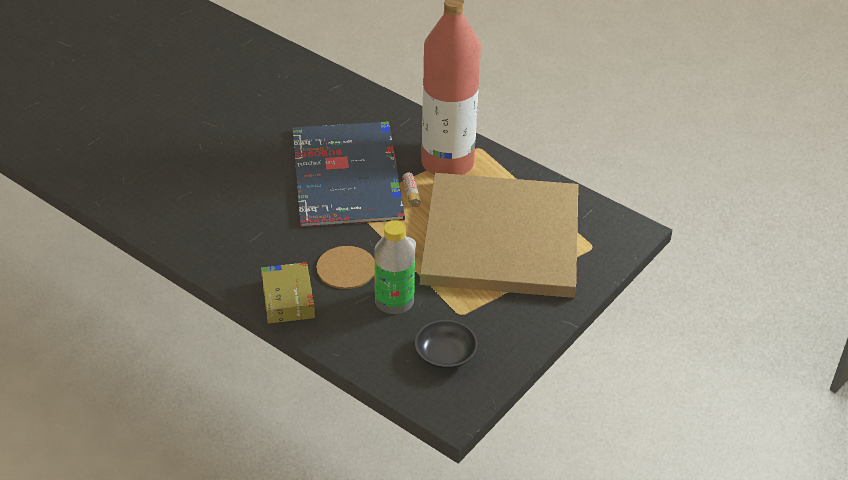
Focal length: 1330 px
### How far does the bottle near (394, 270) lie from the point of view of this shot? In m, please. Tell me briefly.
Approximately 1.89 meters.

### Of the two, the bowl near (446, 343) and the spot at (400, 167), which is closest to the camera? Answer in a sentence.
The bowl near (446, 343) is closer.

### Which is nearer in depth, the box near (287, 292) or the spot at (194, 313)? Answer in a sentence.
It looks like the box near (287, 292) is nearer.

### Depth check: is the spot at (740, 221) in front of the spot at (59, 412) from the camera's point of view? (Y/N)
N

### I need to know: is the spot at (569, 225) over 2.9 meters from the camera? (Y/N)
N

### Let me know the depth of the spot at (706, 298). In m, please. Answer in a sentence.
The depth is 2.82 meters.

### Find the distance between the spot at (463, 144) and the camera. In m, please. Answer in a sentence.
It's about 2.13 meters away.

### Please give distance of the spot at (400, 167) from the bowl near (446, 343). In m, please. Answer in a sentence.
That's roughly 0.40 meters.

